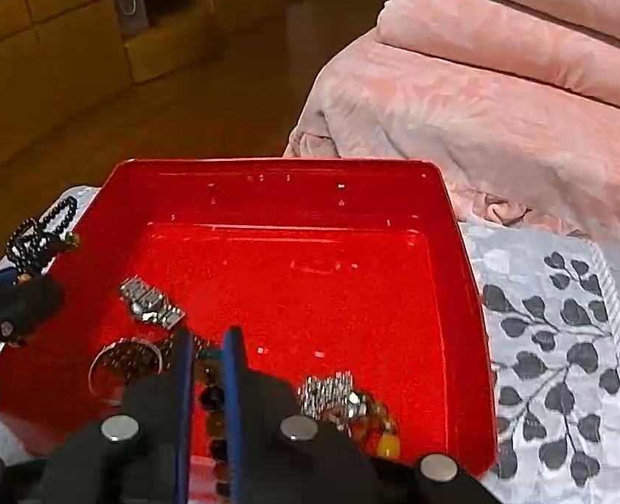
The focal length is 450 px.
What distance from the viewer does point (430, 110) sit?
665 mm

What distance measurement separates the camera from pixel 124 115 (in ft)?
5.281

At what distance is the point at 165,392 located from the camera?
0.093 metres

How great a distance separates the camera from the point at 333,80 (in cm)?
73.1

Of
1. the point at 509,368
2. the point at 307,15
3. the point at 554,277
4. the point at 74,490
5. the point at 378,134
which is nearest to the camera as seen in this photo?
the point at 74,490

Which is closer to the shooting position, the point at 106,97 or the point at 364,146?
the point at 364,146

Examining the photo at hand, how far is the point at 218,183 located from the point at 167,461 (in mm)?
289

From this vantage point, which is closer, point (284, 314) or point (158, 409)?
point (158, 409)

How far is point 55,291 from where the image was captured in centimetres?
16.6

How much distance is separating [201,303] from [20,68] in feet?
4.699

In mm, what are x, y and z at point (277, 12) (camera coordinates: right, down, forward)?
(-141, -1459, 2513)

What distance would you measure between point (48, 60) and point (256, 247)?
4.753 ft

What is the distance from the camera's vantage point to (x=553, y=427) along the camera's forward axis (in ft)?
0.783

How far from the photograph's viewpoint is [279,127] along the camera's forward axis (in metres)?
1.520

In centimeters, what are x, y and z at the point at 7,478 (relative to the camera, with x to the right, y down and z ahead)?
(-5.0, 4.1, 5.9)

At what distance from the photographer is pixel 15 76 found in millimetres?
1214

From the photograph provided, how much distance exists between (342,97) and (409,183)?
426mm

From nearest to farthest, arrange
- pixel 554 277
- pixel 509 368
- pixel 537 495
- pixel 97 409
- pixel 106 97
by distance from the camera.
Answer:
1. pixel 537 495
2. pixel 97 409
3. pixel 509 368
4. pixel 554 277
5. pixel 106 97

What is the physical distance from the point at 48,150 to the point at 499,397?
1.674m

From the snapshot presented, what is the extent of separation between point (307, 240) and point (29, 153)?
5.056 ft

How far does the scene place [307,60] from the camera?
197.6cm

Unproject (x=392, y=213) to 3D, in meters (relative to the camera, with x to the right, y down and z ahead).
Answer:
(0.066, -0.029, 0.354)

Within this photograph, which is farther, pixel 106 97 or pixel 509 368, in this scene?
pixel 106 97
